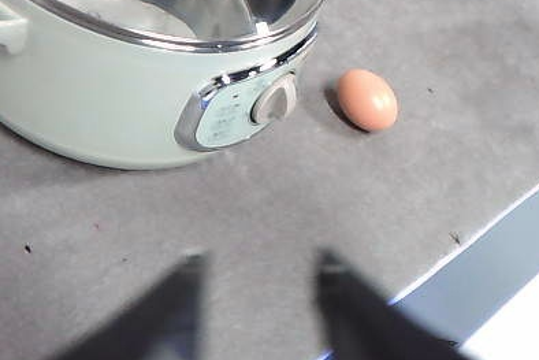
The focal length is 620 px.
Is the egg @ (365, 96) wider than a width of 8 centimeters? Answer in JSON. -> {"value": false}
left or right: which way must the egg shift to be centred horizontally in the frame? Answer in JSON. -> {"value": "left"}
